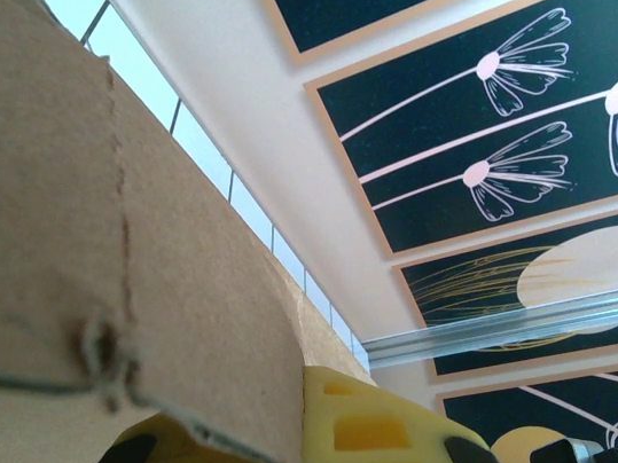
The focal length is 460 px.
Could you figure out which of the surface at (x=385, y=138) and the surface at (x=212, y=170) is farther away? the surface at (x=385, y=138)
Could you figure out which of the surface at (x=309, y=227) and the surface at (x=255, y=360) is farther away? the surface at (x=309, y=227)
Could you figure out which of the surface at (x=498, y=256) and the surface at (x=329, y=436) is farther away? the surface at (x=498, y=256)
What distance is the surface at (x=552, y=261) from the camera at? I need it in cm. about 71.3 centimeters
